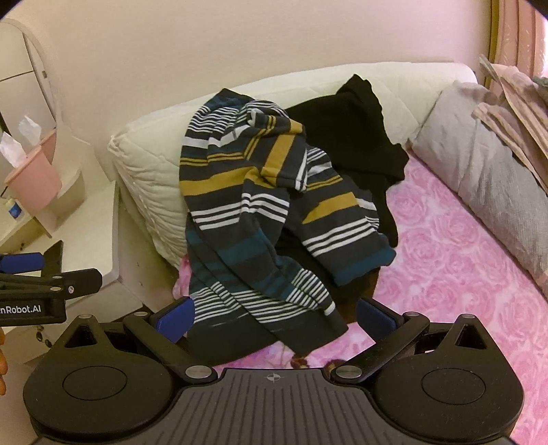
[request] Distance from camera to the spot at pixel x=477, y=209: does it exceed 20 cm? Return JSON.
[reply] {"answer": true}
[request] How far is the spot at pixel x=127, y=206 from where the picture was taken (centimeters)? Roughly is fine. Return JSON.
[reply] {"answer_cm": 64}
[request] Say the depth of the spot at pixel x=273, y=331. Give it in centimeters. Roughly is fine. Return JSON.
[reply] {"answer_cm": 40}
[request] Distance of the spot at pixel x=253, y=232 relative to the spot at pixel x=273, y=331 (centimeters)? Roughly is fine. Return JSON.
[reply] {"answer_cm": 16}
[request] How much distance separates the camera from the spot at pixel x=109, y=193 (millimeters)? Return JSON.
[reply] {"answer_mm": 566}
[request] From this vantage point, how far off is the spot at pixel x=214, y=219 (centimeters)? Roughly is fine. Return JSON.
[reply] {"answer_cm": 42}
